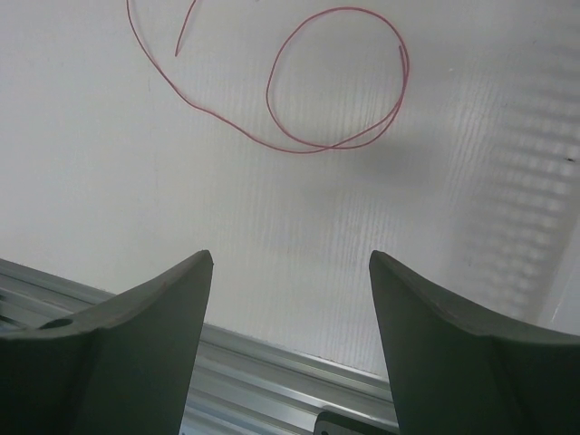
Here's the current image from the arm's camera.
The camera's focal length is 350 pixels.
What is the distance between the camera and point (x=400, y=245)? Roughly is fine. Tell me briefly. Looks like 24 centimetres.
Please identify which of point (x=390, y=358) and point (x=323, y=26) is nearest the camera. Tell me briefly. Point (x=390, y=358) sits closer.
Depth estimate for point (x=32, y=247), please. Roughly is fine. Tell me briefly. Close to 37 centimetres.
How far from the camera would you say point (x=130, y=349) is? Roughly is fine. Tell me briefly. Somewhere near 8 centimetres.
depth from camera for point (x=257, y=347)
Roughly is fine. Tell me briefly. Close to 31 centimetres.
